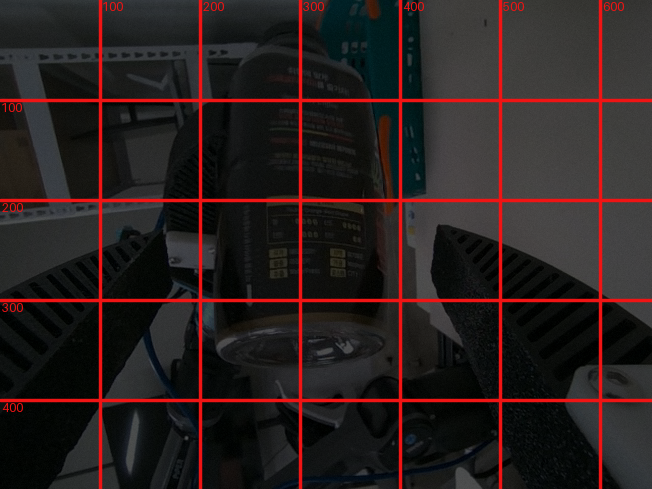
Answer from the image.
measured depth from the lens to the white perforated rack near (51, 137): 98 centimetres
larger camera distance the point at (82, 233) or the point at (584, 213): the point at (82, 233)
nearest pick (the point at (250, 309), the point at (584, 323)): the point at (584, 323)
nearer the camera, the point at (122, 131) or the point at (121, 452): the point at (122, 131)
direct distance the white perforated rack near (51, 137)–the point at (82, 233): 156 centimetres
